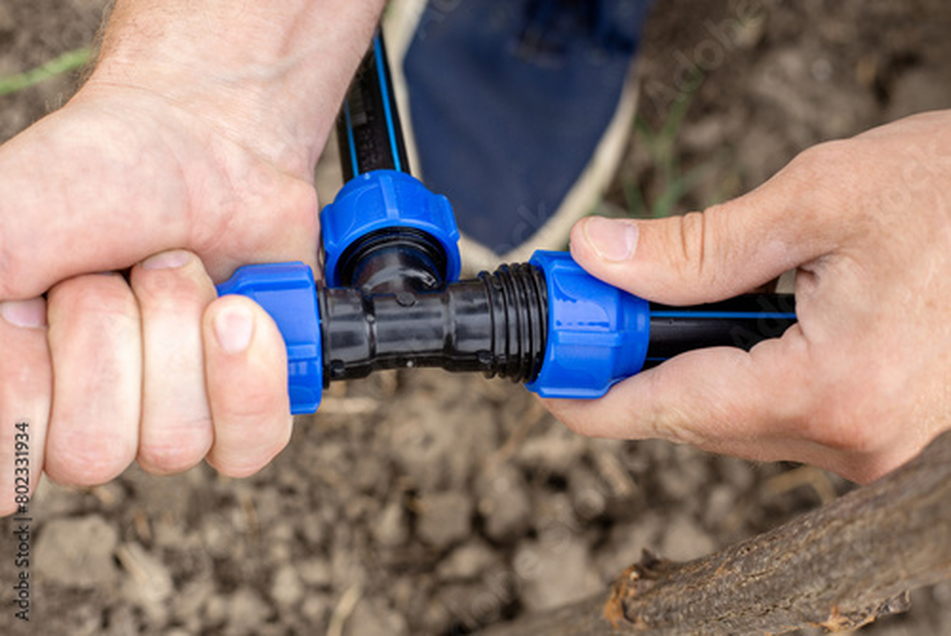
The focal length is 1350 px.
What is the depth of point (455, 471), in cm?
53.0
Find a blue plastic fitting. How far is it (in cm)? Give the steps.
Position in the image: (290, 320)
Endpoints: (267, 265), (316, 410)
Span in pixels = √((316 - 267)² + (410 - 265)²) = 153 px
Physical span ≈ 4.0 cm
Distance = focal length × physical span / span in pixels = 1350 × 4.0 / 153 = 35.3 cm
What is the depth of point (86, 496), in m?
0.479
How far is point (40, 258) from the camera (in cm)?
34.6
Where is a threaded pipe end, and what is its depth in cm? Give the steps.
Position in the image: (518, 320)
Endpoints: (516, 265), (520, 381)
Span in pixels = √((520 - 516)² + (381 - 265)²) = 116 px
Physical span ≈ 3.1 cm
Distance = focal length × physical span / span in pixels = 1350 × 3.1 / 116 = 36.1 cm
